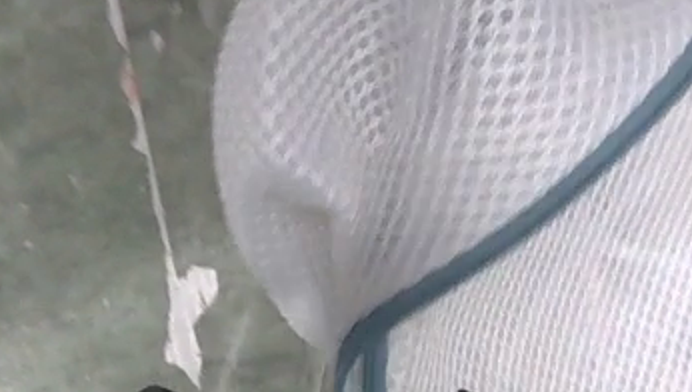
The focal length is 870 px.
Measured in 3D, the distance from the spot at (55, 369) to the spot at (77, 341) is 0.009 m.
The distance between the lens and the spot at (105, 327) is 0.223 m.
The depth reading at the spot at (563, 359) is 0.233 m.
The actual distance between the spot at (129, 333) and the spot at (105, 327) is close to 0.007 m.
